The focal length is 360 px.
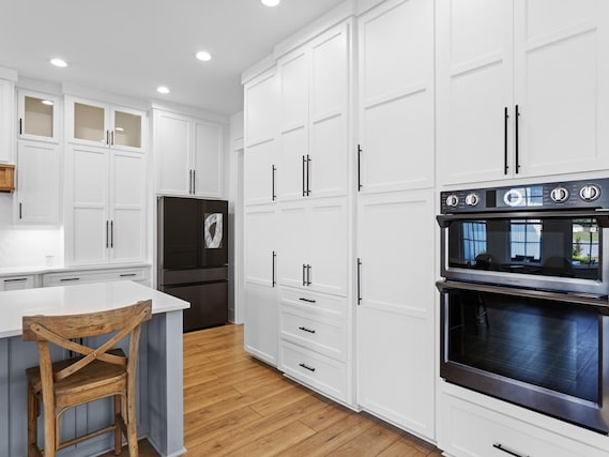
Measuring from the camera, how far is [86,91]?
4.25 meters

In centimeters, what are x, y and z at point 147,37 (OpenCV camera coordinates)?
(-136, -165, 311)

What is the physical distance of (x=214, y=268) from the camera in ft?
16.0

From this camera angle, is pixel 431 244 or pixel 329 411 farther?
pixel 329 411

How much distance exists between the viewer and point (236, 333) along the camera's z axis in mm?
4569

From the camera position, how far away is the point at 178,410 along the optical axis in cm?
208

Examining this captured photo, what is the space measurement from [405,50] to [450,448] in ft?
7.72

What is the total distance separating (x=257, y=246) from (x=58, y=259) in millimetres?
2673

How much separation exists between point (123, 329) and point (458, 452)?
186 cm

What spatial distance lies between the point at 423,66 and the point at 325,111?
31.9 inches

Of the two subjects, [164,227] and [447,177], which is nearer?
[447,177]

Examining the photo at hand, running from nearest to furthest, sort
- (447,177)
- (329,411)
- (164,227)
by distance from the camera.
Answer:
(447,177), (329,411), (164,227)

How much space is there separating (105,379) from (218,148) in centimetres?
397

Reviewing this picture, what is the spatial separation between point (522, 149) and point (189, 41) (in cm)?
282

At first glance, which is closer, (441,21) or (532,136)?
(532,136)

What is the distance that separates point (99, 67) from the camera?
147 inches

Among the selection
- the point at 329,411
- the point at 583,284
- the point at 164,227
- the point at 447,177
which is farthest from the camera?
the point at 164,227

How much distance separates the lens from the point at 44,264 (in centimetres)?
428

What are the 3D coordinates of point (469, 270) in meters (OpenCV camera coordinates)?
(0.87, 0.22, 1.87)

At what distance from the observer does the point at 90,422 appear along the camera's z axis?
2.06 meters

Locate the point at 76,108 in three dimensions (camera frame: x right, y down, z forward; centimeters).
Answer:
(-267, -141, 424)

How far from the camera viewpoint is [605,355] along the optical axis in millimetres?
1440

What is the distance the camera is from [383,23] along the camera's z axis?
92.2 inches
